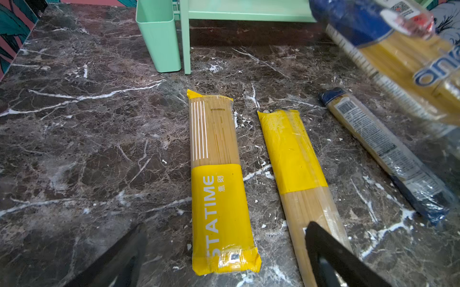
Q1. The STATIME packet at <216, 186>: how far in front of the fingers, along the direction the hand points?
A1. around 4.5in

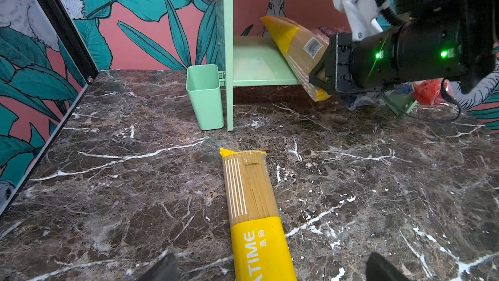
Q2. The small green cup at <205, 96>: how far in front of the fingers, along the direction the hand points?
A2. around 12.3in

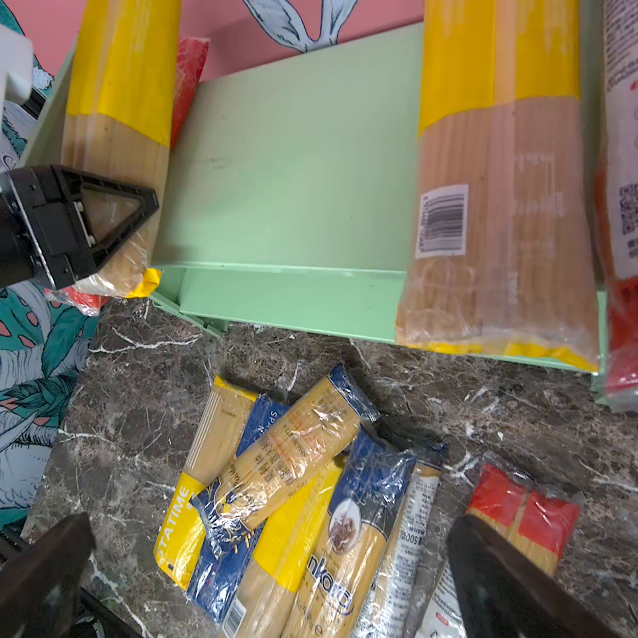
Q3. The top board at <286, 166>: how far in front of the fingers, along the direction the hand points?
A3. around 10.0in

